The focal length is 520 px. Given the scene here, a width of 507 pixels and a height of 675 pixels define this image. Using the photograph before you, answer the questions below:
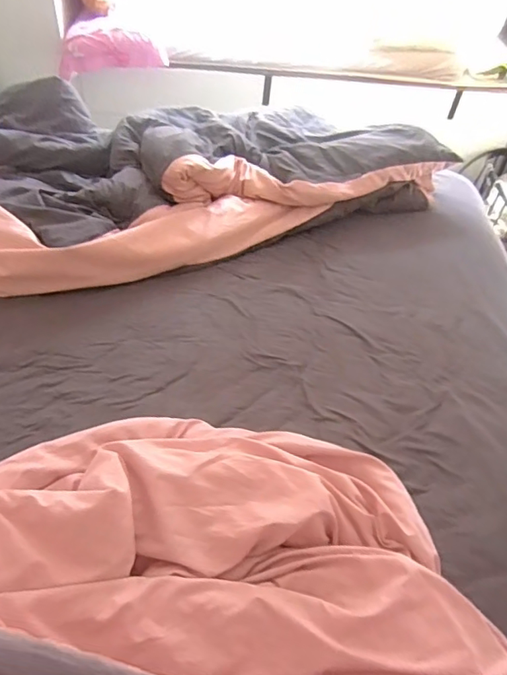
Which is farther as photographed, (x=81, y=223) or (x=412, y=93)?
(x=412, y=93)

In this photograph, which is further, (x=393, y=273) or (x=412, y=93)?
(x=412, y=93)

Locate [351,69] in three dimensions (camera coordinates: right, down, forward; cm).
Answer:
(43.7, -120.5, 247.3)

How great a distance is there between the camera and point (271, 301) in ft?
4.500

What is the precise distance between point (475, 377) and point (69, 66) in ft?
6.536

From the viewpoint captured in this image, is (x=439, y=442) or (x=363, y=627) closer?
(x=363, y=627)

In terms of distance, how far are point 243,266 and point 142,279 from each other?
0.281m

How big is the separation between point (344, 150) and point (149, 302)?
752mm

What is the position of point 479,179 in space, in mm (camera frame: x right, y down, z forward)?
(1037, -724, 2526)

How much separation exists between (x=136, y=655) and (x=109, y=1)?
8.313 feet

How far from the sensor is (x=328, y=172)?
1.533m

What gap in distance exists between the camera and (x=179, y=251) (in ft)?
4.499

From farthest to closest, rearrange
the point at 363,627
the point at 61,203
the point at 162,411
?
the point at 61,203 → the point at 162,411 → the point at 363,627

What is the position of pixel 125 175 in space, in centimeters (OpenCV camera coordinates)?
(-33.5, -42.1, 137.6)

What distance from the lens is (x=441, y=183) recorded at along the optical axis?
5.599 ft

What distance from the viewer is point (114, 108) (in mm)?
2371

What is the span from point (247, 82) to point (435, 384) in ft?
5.756

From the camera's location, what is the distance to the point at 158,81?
92.67 inches

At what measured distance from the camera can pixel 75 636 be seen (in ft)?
2.189

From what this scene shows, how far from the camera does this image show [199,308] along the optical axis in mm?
1307

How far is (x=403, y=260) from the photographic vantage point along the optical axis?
1512 millimetres

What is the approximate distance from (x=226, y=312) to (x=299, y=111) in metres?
0.895

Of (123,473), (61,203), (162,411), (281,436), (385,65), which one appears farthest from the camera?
(385,65)
